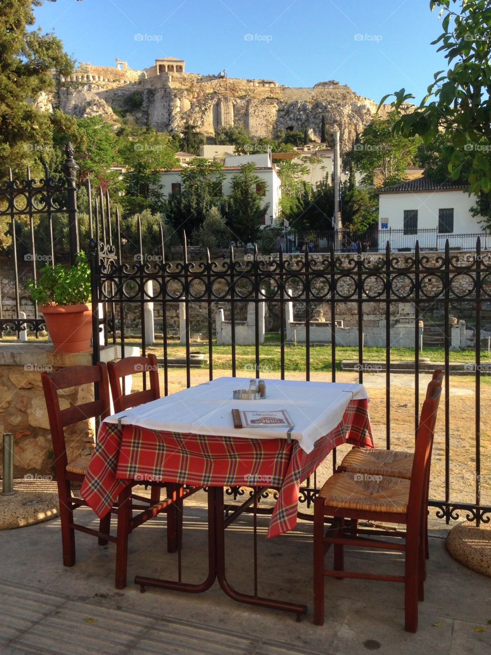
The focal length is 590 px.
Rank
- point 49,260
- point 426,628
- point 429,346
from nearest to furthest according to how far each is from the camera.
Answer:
1. point 426,628
2. point 49,260
3. point 429,346

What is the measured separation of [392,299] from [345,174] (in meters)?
50.6

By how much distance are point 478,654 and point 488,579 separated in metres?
0.73

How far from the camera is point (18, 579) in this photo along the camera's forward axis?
2942mm

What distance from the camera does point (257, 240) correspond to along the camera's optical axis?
32128 millimetres

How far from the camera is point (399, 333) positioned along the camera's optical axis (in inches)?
788

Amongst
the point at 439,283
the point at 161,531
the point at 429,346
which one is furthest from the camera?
the point at 439,283

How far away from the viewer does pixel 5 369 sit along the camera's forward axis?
4.57 m

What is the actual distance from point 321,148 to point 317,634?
211 ft

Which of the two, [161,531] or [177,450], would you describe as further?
[161,531]

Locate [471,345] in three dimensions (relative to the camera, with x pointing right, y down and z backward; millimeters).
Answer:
(7465, 599, -19485)

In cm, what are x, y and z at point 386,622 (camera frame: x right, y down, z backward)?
(60, 127, -252)

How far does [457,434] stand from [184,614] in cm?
621

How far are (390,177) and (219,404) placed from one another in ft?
153

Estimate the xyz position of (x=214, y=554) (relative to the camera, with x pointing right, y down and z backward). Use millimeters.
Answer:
(-141, 1034, -2684)

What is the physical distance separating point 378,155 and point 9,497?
47245 millimetres

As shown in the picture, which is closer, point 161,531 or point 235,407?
point 235,407

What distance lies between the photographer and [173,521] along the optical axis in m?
3.18

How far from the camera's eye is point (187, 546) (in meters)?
3.38

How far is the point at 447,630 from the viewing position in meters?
2.45

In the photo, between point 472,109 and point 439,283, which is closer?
point 472,109

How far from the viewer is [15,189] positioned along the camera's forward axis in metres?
4.69

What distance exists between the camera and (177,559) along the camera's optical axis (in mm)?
3199
